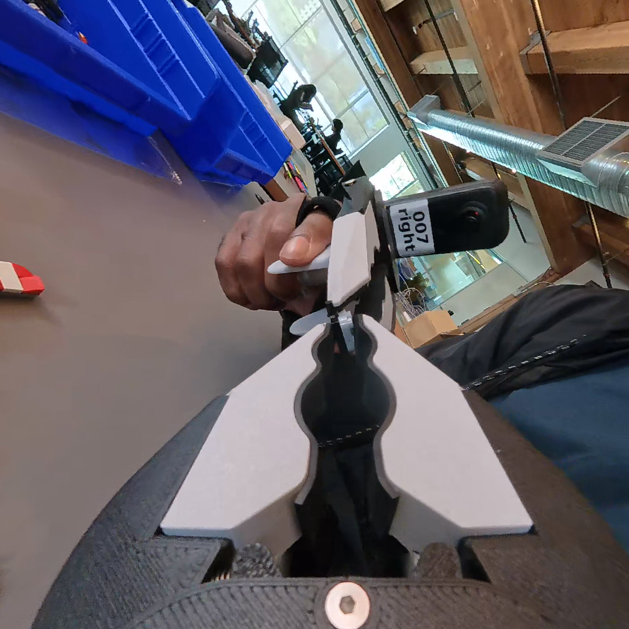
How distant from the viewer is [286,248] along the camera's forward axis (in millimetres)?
192

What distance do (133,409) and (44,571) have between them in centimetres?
8.6

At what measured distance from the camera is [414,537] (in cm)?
6.3

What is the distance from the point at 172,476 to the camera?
0.072m

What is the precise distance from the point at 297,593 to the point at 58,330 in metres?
0.204

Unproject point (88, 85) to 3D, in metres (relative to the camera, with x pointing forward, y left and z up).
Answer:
(0.336, 0.178, 0.178)

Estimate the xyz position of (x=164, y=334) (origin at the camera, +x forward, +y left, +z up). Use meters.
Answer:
(0.266, 0.104, -0.016)

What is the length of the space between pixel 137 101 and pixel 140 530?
41.0 centimetres

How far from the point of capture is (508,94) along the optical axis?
14.547 feet

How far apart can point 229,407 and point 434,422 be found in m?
0.050

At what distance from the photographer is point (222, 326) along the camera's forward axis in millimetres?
336

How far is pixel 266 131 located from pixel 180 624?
0.709 m

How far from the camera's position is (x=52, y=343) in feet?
0.640

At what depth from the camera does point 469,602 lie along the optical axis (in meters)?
0.044

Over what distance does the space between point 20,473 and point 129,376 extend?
0.252 feet

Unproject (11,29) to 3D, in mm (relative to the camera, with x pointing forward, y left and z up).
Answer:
(277, 190, 177)

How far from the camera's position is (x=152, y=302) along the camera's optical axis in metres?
0.279

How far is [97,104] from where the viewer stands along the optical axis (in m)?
0.373
